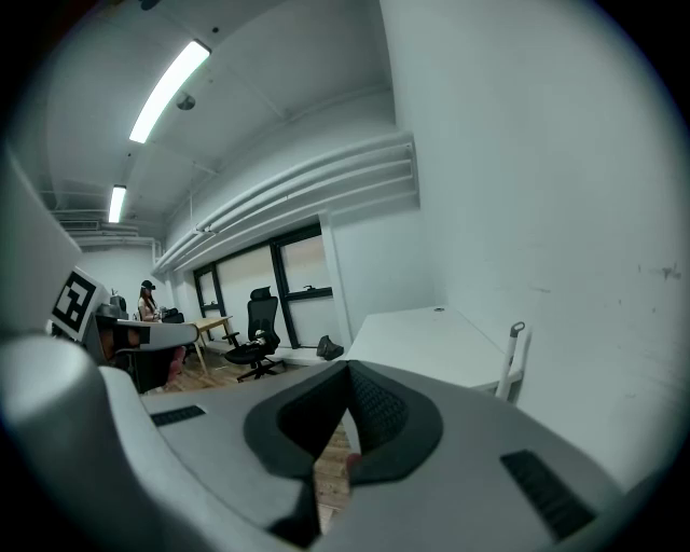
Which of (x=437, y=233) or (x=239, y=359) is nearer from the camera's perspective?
(x=437, y=233)

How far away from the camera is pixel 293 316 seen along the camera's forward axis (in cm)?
239.5

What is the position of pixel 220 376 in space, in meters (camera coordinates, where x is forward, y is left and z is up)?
(1.838, 1.834, -1.441)

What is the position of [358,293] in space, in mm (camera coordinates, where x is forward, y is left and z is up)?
(1761, -143, -163)

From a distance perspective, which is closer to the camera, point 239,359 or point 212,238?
point 239,359

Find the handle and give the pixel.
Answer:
(509, 362)

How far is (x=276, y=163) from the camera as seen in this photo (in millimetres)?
1768

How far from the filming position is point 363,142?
1.039m

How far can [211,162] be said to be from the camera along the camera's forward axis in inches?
79.34

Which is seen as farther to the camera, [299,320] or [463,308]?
[299,320]

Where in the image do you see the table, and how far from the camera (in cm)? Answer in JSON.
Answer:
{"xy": [431, 332], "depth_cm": 72.9}

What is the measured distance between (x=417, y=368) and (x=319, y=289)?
5.908ft

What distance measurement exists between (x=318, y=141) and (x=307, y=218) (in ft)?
3.103

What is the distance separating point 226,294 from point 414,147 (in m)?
3.716

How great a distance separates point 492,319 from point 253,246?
9.779 ft

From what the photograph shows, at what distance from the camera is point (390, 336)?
793 millimetres

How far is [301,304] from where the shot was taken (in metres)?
2.320

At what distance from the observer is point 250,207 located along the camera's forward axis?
1661mm

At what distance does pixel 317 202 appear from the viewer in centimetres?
178.7
